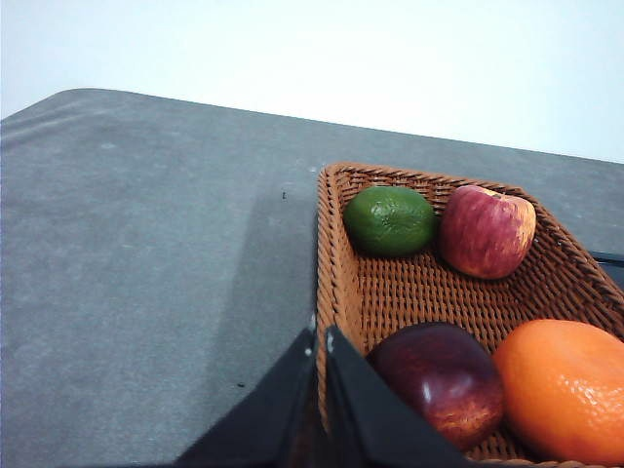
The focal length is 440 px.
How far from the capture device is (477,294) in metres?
0.352

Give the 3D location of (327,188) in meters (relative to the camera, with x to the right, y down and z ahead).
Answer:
(0.002, -0.035, 0.351)

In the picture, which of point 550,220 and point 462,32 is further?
point 462,32

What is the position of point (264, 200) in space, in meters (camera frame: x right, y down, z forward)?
(-0.062, -0.034, 0.458)

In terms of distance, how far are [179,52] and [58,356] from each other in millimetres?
542

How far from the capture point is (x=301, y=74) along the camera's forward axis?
688mm

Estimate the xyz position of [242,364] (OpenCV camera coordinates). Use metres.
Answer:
(-0.050, 0.080, 0.270)

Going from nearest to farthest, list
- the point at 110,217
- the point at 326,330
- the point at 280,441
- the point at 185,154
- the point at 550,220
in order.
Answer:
the point at 280,441
the point at 326,330
the point at 550,220
the point at 110,217
the point at 185,154

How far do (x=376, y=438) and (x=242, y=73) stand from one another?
2.254ft

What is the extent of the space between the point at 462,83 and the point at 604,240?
13.05 inches

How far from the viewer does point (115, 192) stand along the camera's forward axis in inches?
16.85

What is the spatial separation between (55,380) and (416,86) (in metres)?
0.626

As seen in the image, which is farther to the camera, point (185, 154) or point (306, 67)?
point (306, 67)

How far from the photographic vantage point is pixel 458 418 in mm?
191

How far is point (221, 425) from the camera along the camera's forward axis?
3.09 inches

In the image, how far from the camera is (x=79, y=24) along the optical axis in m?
0.650

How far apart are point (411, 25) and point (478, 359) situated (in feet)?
1.900

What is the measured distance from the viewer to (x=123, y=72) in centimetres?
68.5

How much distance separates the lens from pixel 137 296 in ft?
1.012

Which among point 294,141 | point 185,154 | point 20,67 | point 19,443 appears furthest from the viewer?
point 20,67

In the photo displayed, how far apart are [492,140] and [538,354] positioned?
1.957 ft

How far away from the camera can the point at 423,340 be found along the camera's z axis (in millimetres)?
211

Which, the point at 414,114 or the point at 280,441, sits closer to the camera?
the point at 280,441
